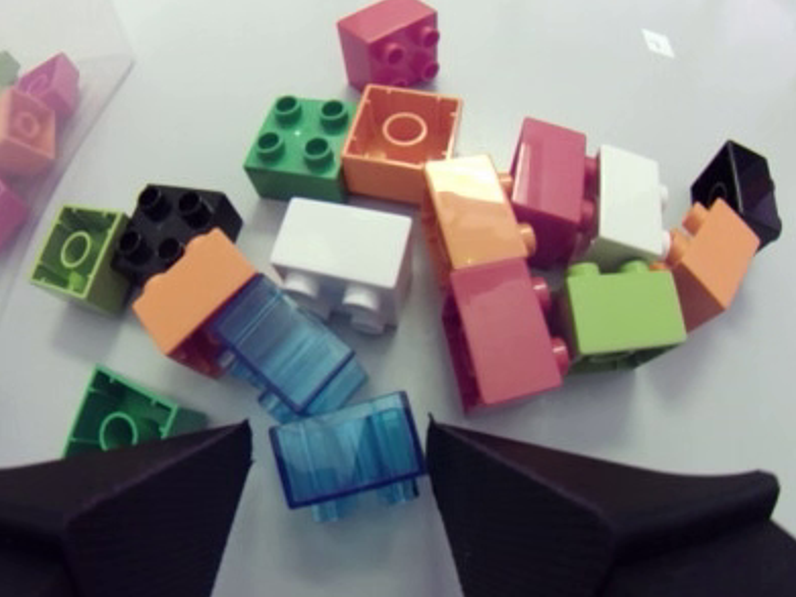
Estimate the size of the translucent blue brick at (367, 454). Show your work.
Real size: about 3.3 cm
Edge pixels: (279, 477), (419, 442)
Size in the image = sqrt((419 - 279)^2 + (477 - 442)^2) = 144 px
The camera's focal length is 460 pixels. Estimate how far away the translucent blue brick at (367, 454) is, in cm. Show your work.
Distance = focal length * real size / size in the image = 460 * 3.3 / 144 = 10.5 cm
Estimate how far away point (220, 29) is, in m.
0.196
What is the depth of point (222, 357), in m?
0.118
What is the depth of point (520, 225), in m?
0.109
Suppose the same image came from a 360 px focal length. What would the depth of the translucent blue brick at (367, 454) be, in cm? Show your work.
Distance = focal length * real size / size in the image = 360 * 3.3 / 144 = 8.2 cm
